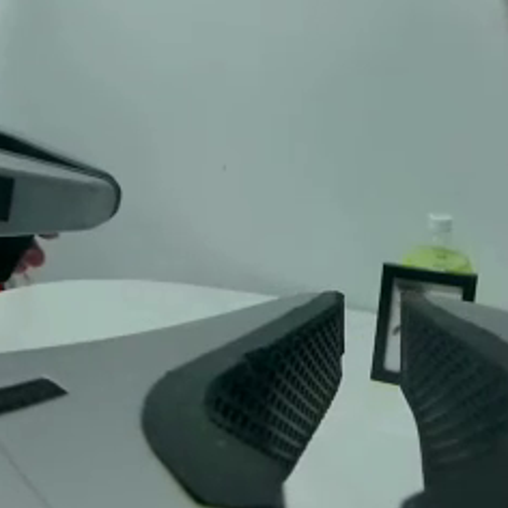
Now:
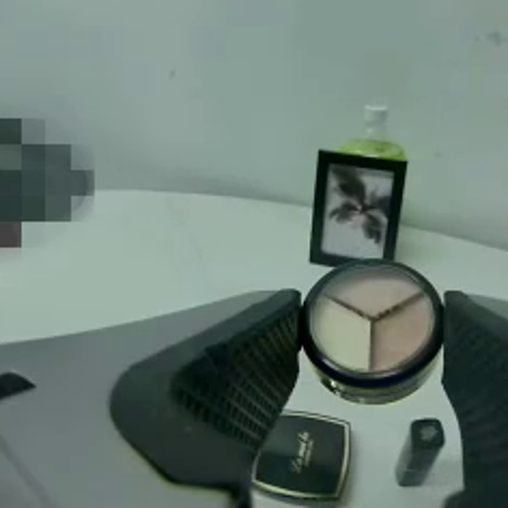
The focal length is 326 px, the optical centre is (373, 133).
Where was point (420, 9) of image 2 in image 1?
[478, 110]
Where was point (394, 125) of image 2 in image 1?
[459, 234]
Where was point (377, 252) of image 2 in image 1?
hidden
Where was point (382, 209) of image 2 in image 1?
hidden
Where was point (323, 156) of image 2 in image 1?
[388, 269]
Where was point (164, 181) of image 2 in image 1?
[211, 277]
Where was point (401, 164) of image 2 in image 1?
[470, 279]
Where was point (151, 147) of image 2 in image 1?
[200, 242]
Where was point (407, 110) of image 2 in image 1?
[468, 214]
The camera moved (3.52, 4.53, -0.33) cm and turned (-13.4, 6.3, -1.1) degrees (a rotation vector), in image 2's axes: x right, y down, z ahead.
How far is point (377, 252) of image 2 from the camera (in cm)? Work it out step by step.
Same point in image 1: hidden, so can't triangulate
Estimated depth ~ 41.5 cm
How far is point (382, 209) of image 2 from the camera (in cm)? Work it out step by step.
Same point in image 1: hidden, so can't triangulate
Estimated depth ~ 41.1 cm
